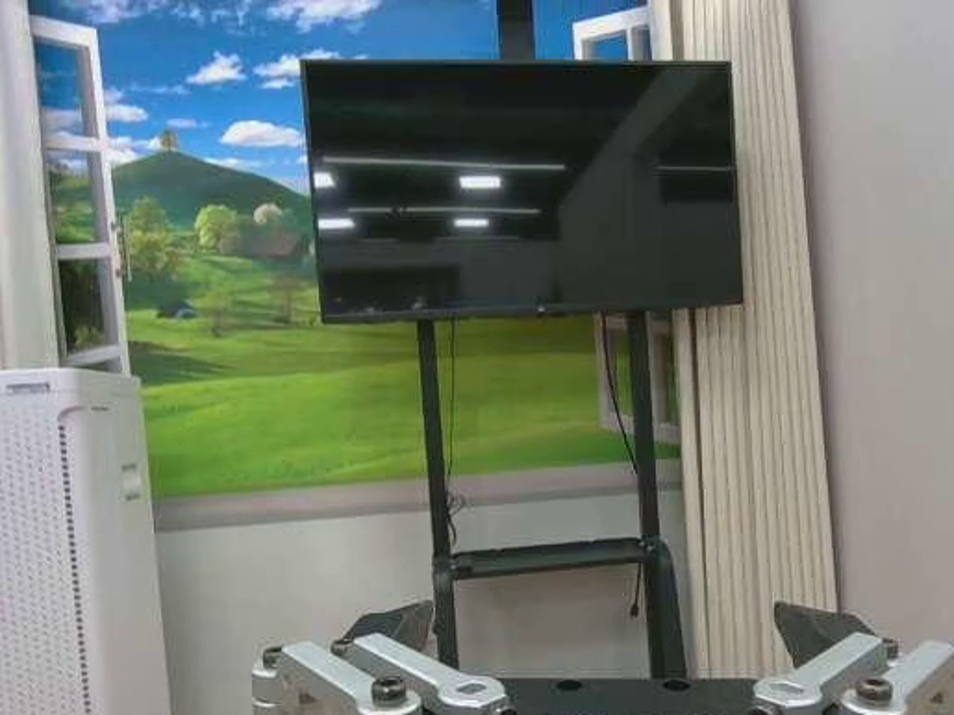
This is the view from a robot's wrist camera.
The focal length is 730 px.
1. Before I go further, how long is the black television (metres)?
0.96
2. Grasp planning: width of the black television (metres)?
0.56
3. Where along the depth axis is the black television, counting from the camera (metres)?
1.63
